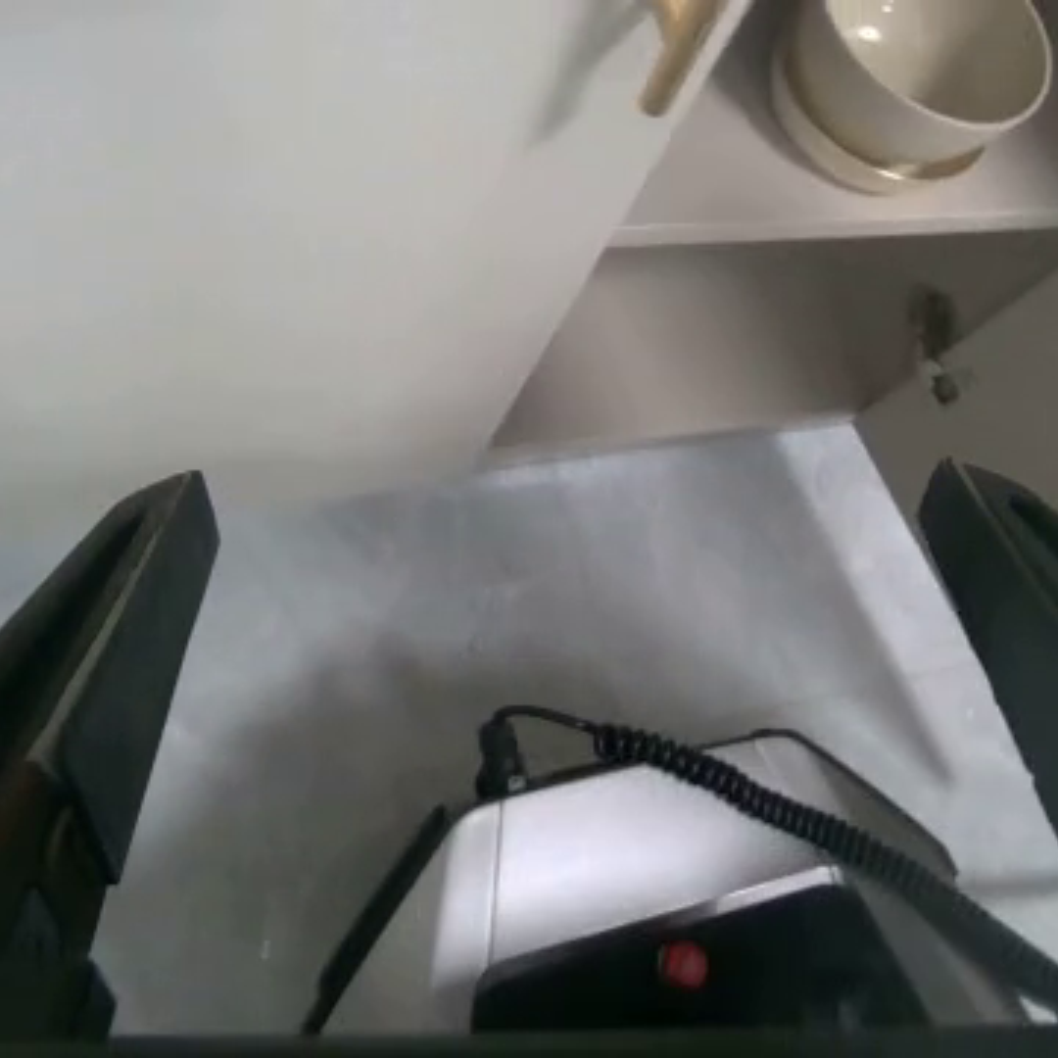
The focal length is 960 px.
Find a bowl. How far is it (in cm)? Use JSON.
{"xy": [924, 72], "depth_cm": 55.6}
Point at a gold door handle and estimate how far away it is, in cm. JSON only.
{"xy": [677, 54], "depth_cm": 30.1}
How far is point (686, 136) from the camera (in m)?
0.48
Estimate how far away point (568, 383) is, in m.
0.73
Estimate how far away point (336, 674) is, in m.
0.78
